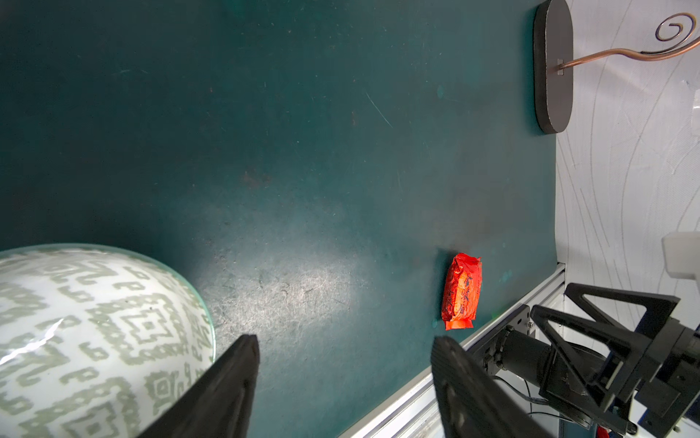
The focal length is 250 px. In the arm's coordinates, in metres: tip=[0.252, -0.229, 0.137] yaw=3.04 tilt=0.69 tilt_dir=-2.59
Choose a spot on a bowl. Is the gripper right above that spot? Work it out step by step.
Bowl: at (95, 341)
Where the gripper would land: (261, 269)
Gap right in the picture ≈ -0.097 m
Gap up in the picture ≈ -0.022 m
Picture right, in the arm's axes = (cos(yaw), sin(yaw)) = (cos(3.04), sin(3.04)) = (-0.995, 0.101)
Picture up, in the arm's axes = (-sin(yaw), cos(yaw)) = (-0.101, -0.995)
Move = gap right × picture right + gap up × picture up = -0.097 × (-0.995, 0.101) + (-0.022) × (-0.101, -0.995) = (0.099, 0.012) m
Goal = tip + move = (0.252, -0.229) + (0.099, 0.012) = (0.351, -0.217) m
Distance to move = √(0.099² + 0.012²) = 0.100 m
Lined up (within 0.02 m)? 0.100 ≥ 0.02, so no
